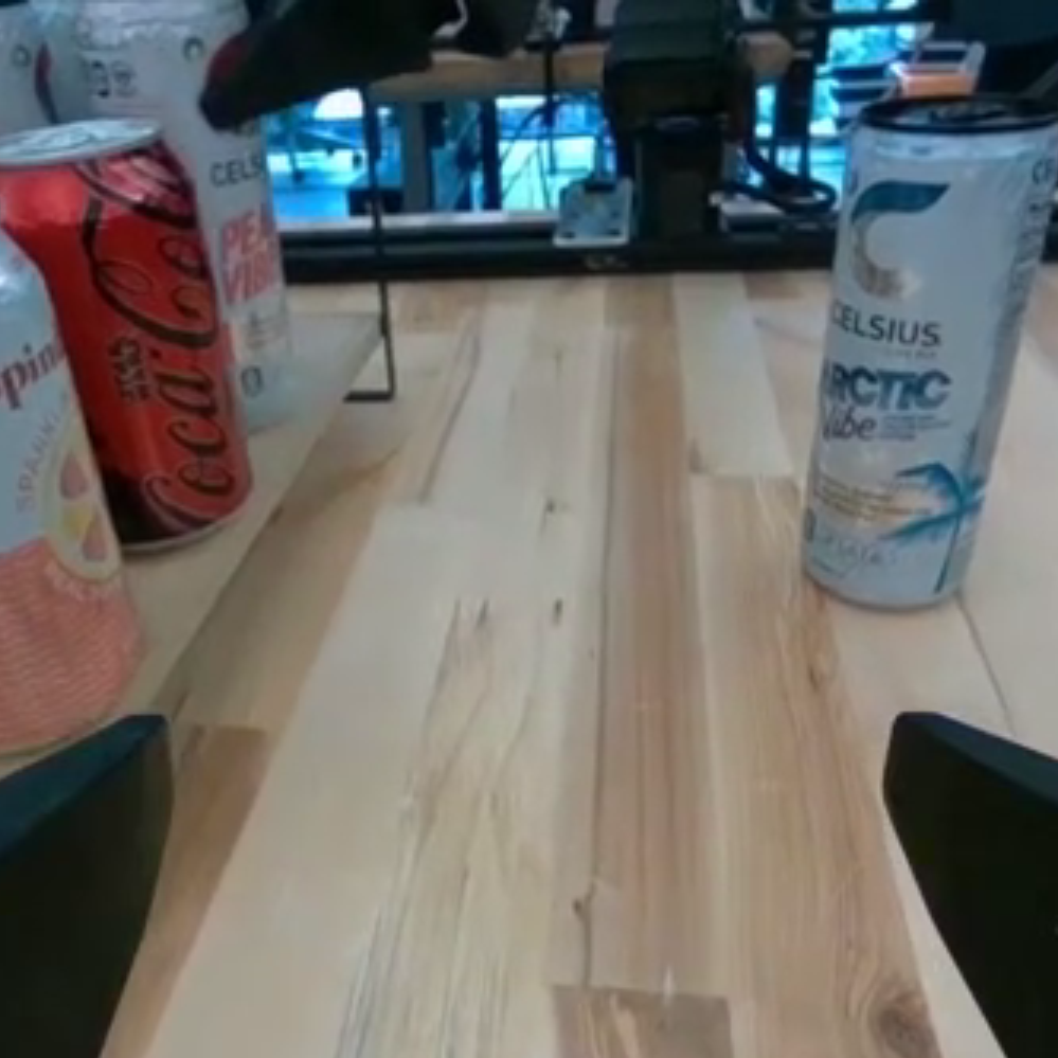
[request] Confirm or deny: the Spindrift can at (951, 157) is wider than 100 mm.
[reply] No.
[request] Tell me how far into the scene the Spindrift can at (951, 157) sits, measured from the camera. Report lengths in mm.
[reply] Its depth is about 282 mm.
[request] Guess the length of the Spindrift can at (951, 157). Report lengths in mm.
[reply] That's around 165 mm.
